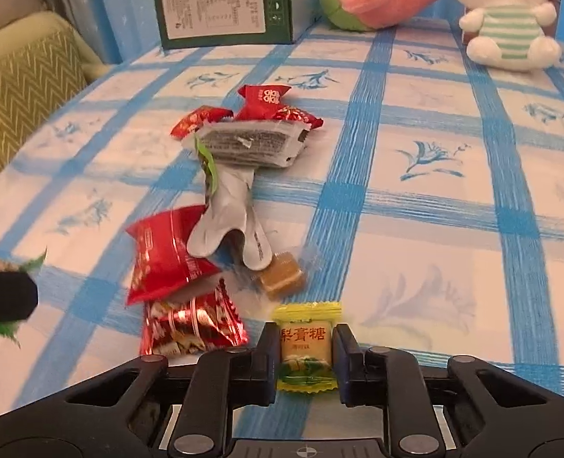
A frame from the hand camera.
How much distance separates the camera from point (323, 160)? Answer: 28cm
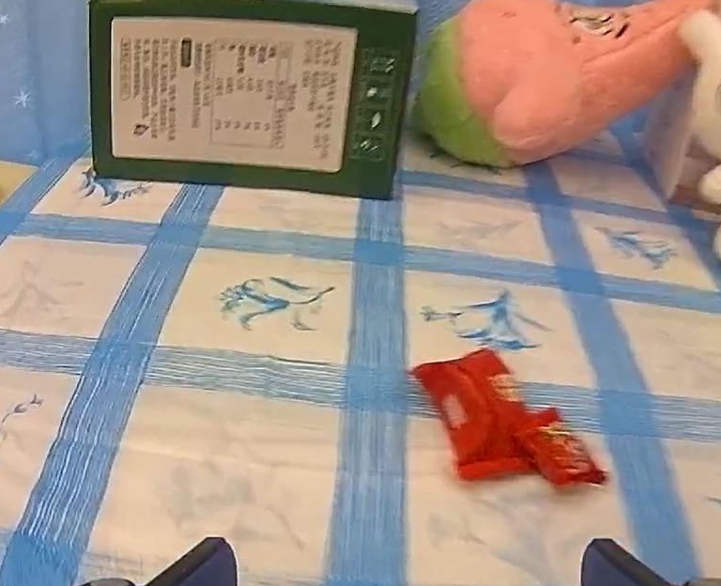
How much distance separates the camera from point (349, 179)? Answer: 45cm
